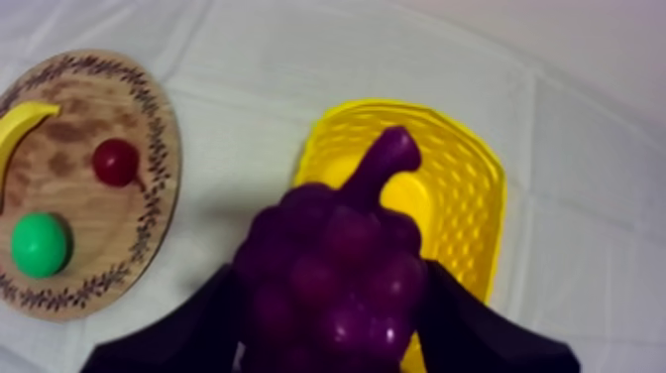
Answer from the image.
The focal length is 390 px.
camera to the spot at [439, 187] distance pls ~395 mm.
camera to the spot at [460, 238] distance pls ~358 mm.
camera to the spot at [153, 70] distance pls ~388 mm.
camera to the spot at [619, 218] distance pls ~456 mm.
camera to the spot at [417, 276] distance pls ~102 mm.
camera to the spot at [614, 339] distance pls ~412 mm.
